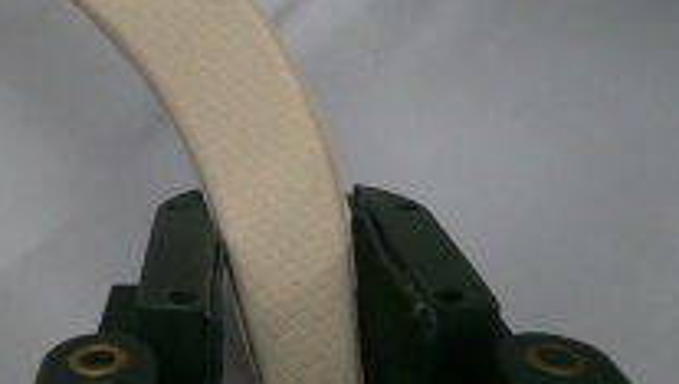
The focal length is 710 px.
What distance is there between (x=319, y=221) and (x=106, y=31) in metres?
0.035

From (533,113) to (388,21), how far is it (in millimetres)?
33

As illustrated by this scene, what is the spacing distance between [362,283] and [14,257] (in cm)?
6.1

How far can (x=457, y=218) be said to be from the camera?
130mm

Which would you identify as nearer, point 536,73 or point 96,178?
point 96,178

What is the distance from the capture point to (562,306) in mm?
127

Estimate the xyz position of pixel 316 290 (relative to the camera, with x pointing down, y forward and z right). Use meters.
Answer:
(0.012, 0.085, -0.003)

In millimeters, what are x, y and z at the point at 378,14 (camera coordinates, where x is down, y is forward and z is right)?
(-35, 147, 7)

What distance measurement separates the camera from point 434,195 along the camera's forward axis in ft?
0.430

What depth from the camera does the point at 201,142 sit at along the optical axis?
8.4cm

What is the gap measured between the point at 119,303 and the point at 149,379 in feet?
0.070

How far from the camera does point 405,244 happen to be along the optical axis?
0.082 m

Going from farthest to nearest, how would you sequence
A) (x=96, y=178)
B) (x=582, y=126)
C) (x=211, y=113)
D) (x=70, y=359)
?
(x=582, y=126), (x=96, y=178), (x=211, y=113), (x=70, y=359)

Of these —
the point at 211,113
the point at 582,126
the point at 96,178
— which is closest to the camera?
the point at 211,113

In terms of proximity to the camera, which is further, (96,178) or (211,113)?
(96,178)

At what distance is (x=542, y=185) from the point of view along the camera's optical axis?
13.7 cm

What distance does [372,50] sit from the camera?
0.467ft

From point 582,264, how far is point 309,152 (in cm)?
6.6

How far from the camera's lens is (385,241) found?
84mm

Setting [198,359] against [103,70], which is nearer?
[198,359]

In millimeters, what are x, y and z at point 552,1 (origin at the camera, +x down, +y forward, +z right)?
(-39, 156, 43)

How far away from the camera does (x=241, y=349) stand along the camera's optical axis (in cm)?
9.8
